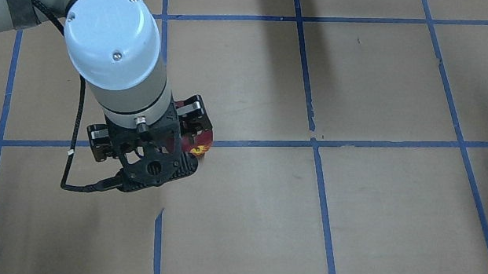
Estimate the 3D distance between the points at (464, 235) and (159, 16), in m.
0.596
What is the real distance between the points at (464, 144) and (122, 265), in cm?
56.1
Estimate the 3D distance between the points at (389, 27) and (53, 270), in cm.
68.5
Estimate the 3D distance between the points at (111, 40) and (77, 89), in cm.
47.9
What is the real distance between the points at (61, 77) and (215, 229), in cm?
35.1
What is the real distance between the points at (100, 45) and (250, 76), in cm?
50.7
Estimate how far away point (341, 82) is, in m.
0.923
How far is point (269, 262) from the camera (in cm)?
77.1
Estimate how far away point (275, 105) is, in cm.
89.6
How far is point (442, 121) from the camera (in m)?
0.898
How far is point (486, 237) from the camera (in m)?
0.802
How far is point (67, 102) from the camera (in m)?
0.878
